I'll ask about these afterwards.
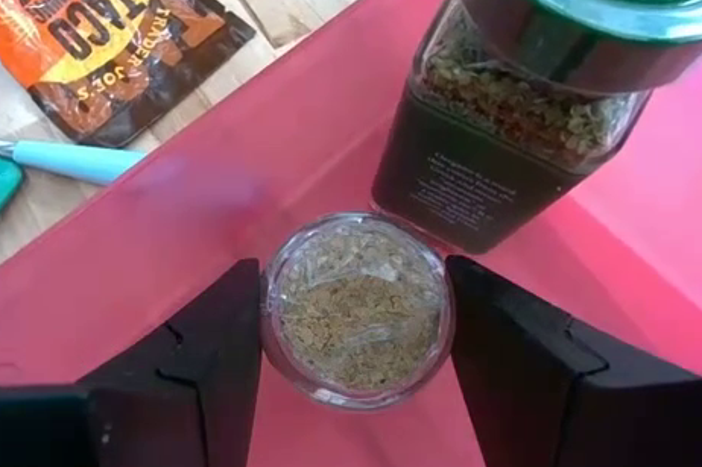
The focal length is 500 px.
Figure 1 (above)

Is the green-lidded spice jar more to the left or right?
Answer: right
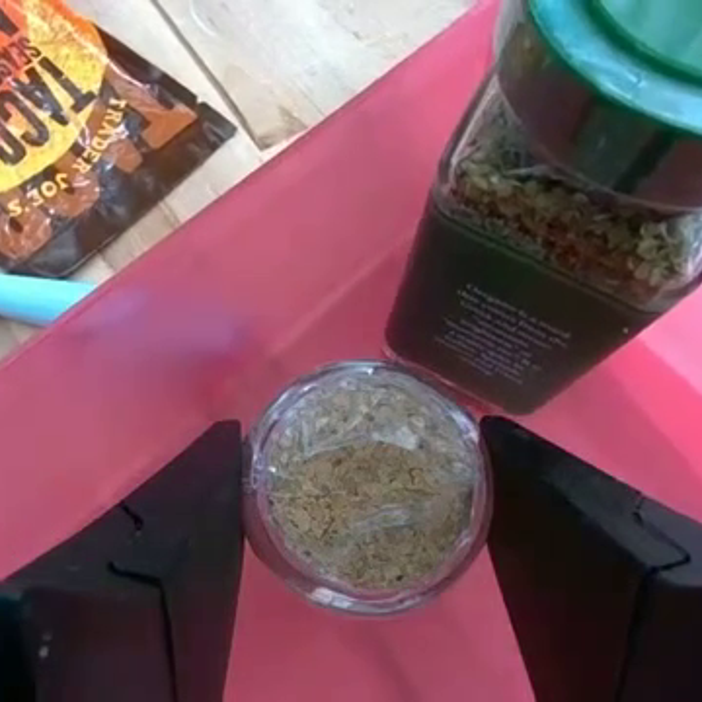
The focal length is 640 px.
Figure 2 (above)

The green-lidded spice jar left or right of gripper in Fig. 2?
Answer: right
